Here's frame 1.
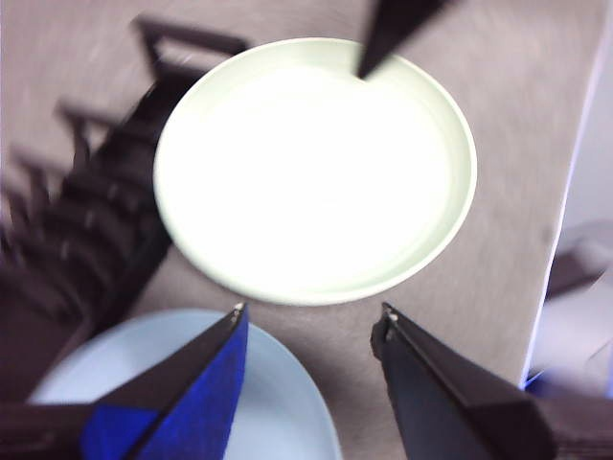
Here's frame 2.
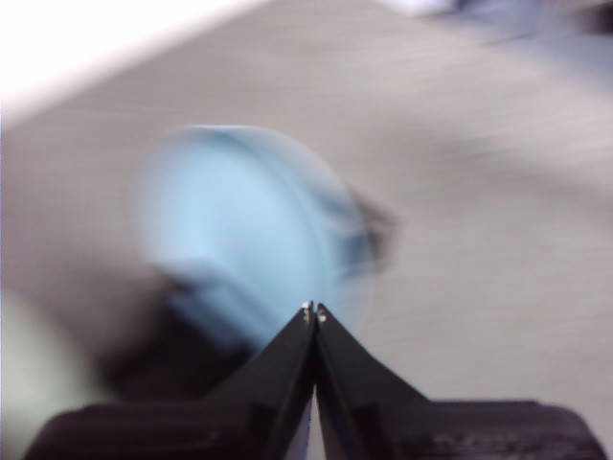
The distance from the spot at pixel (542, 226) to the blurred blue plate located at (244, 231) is 35.3 cm.
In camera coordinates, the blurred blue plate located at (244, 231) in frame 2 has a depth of 37.7 cm.
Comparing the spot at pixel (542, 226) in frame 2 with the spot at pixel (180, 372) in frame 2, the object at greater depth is the spot at pixel (542, 226) in frame 2.
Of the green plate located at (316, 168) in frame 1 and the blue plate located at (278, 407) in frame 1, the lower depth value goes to the blue plate.
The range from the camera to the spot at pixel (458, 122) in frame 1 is 31.0 cm.
